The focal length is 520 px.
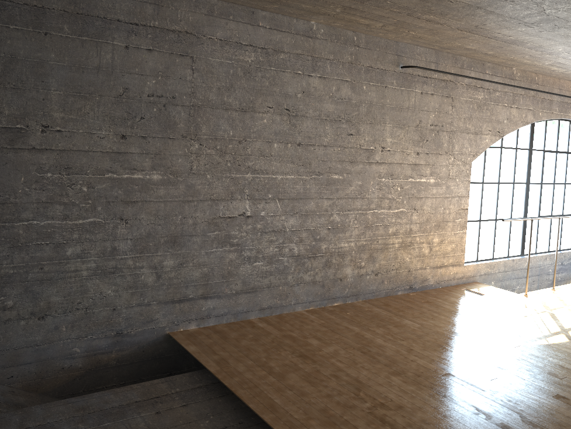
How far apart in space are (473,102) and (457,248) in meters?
1.63

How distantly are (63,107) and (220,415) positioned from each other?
2124 mm

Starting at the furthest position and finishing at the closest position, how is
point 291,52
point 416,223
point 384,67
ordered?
point 416,223, point 384,67, point 291,52

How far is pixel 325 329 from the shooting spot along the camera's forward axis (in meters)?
4.25

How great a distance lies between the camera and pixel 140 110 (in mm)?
3581

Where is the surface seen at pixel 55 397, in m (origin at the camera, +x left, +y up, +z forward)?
(1.53, -1.21, 3.58)

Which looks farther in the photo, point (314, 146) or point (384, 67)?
point (384, 67)

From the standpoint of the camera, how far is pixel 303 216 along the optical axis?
178 inches

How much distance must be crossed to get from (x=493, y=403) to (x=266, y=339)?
1585 millimetres

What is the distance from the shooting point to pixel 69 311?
3538 mm

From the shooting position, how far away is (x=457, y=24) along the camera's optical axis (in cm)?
408

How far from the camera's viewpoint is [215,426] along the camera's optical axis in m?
2.91

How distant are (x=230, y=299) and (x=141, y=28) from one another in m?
2.18

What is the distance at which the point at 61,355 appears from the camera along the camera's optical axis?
11.7 feet

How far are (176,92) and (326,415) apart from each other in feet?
7.72

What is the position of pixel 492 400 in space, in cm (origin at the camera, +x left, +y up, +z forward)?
(-125, -111, 323)

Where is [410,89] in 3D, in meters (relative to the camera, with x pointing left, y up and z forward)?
(-1.25, 1.24, 5.05)

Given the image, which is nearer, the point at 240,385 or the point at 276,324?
the point at 240,385

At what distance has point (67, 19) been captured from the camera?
3.22 m

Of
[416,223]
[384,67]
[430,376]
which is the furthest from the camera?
[416,223]

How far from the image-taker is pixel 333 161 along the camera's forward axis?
4.63m

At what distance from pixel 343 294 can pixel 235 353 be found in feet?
5.07

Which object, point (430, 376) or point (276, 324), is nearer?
point (430, 376)
